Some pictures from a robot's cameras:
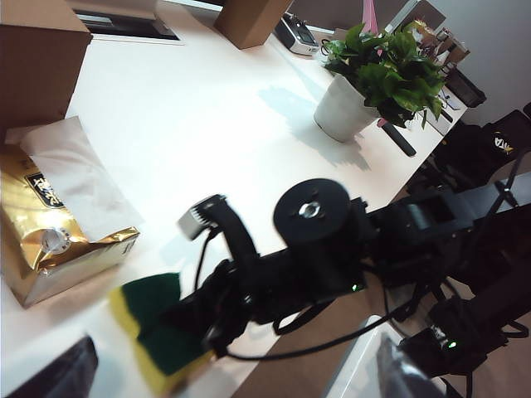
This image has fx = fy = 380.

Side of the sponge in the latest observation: left.
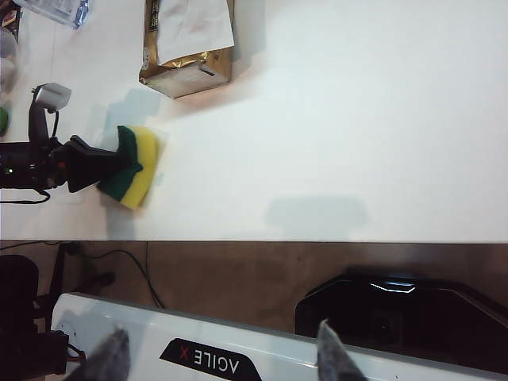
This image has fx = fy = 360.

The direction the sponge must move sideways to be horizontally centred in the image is right.
